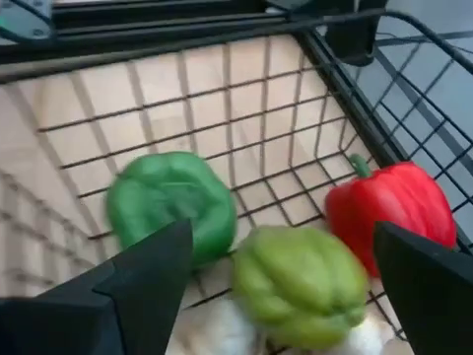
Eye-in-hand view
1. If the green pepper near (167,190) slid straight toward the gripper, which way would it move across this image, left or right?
right
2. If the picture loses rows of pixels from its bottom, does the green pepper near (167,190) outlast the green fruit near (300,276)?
yes
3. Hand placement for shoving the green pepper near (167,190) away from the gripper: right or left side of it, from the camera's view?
right
